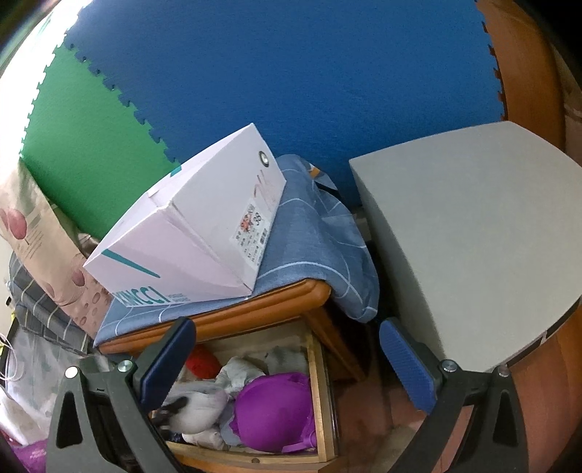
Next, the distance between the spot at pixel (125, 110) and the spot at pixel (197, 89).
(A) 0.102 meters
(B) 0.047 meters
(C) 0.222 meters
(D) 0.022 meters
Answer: (C)
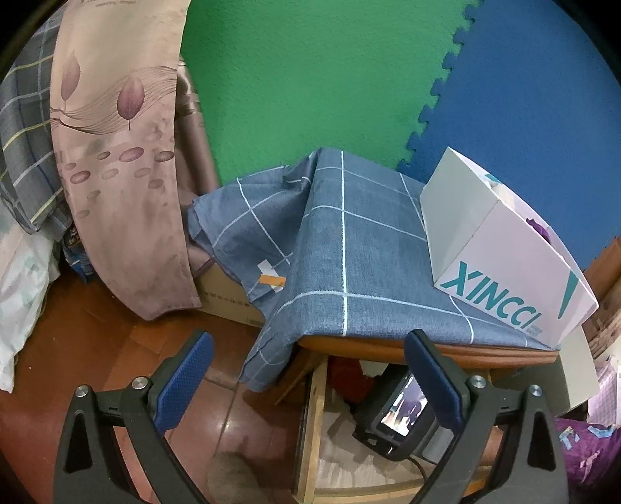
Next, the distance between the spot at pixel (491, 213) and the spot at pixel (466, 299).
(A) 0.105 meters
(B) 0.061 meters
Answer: (A)
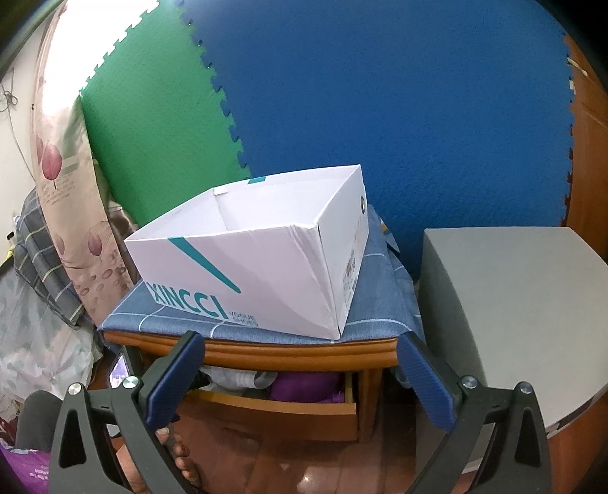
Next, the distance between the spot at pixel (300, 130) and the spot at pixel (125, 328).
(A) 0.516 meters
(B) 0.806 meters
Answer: (A)
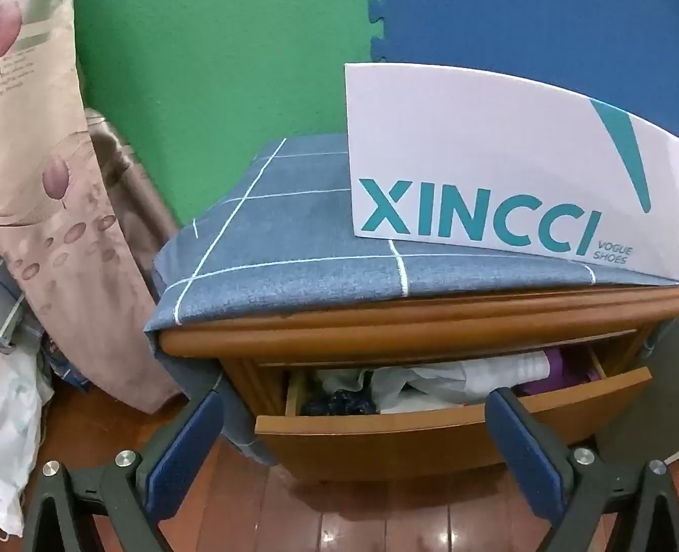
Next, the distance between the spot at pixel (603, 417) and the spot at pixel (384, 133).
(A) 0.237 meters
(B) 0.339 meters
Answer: (B)
